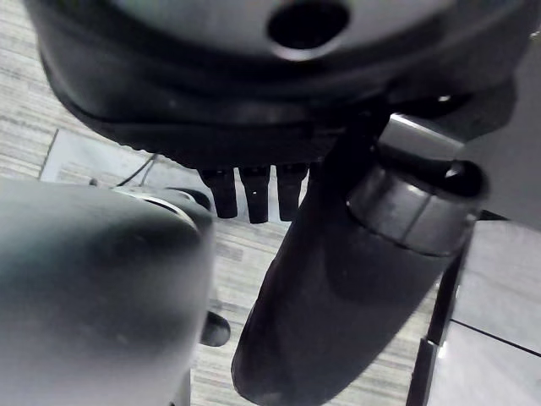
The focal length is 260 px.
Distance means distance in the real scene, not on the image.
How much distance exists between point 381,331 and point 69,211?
119 millimetres

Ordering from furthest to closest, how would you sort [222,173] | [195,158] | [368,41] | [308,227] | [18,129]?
[18,129]
[222,173]
[195,158]
[308,227]
[368,41]

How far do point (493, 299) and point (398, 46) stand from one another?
754 millimetres

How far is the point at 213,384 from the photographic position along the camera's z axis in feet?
2.13

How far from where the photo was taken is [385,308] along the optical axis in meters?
0.06

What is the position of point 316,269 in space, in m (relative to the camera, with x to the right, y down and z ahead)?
(0.008, 0.014, 0.063)

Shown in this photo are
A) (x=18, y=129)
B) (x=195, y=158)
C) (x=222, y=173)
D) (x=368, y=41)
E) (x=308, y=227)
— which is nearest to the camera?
(x=368, y=41)

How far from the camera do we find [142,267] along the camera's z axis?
0.11m

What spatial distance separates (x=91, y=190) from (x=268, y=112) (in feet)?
0.38

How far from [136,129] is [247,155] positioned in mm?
32

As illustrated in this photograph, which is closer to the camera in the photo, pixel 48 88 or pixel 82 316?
pixel 82 316

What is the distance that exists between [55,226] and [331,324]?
9.9 cm

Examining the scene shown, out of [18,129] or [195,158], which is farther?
[18,129]

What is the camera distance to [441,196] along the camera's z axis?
4.9cm

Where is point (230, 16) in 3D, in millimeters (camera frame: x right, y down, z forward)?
(-8, -32, 41)

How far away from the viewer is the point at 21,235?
79 millimetres

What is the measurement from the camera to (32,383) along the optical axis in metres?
0.07

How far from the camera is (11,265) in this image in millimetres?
71

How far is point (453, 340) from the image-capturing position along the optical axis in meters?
0.66

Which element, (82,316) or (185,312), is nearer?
(82,316)

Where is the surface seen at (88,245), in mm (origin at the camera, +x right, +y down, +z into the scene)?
(-72, 12, 95)

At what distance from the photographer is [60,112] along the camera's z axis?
23.09 inches
